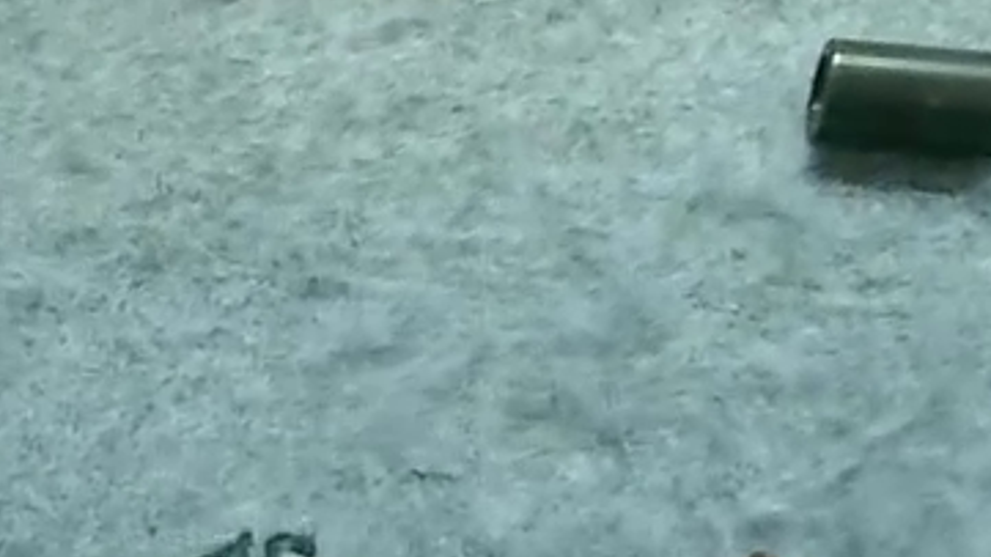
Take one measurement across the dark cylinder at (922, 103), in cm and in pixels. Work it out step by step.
Actual size: about 1.8 cm
Opposite edges: (919, 153), (927, 46)
Size in pixels = sqrt((927 - 919)^2 + (153 - 46)^2) = 107 px
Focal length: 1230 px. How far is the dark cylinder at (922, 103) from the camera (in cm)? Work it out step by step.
Depth = focal length * actual size / size in pixels = 1230 * 1.8 / 107 = 20.7 cm
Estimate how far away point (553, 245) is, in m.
0.22
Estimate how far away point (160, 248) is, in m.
0.23
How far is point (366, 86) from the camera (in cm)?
24.5
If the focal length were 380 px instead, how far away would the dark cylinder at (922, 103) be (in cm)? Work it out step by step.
Depth = focal length * actual size / size in pixels = 380 * 1.8 / 107 = 6.4 cm
